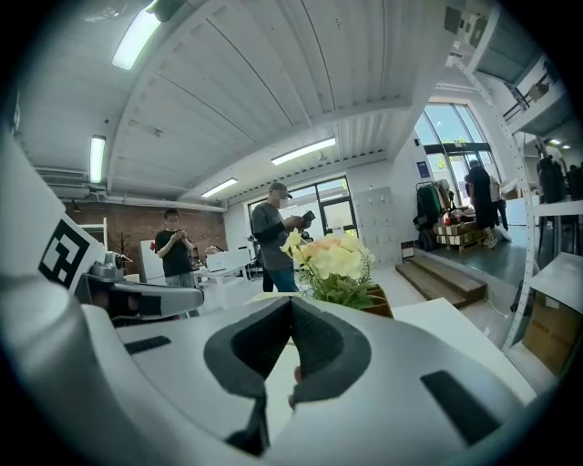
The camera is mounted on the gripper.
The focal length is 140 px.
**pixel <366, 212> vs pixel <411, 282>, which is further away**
Pixel <366, 212>.

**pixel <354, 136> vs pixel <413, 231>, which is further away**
Pixel <413, 231>.

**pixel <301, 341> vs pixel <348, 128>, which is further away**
Pixel <348, 128>.

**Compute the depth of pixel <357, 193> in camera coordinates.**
2.86 metres.

